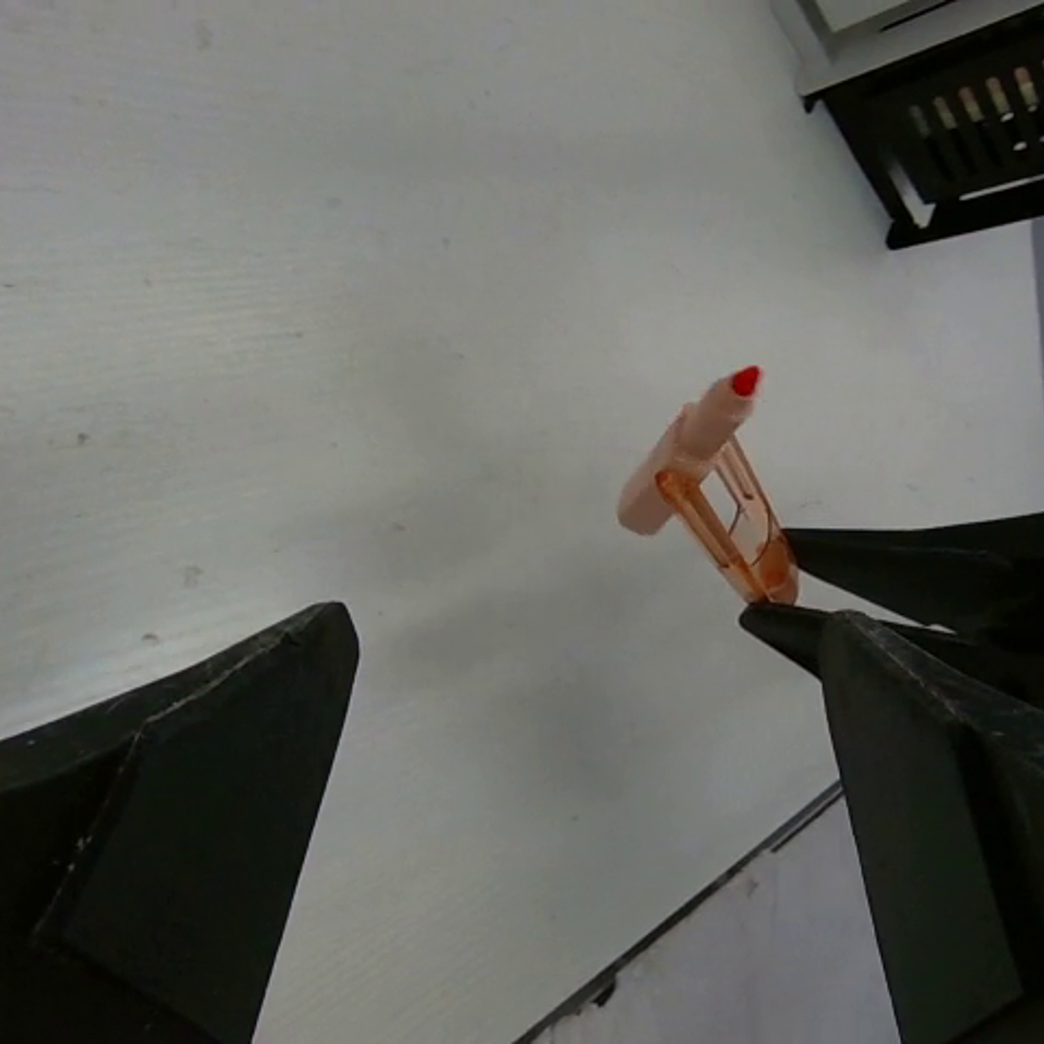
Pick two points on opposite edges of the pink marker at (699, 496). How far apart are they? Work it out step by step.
Physical size ≈ 3.8 cm
Edge pixels: (619, 511), (760, 485)
Size in the image = √((760 − 619)² + (511 − 485)²) = 143 px
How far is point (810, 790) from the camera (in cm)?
45.4
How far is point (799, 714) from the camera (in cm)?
44.5
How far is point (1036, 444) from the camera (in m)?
0.67
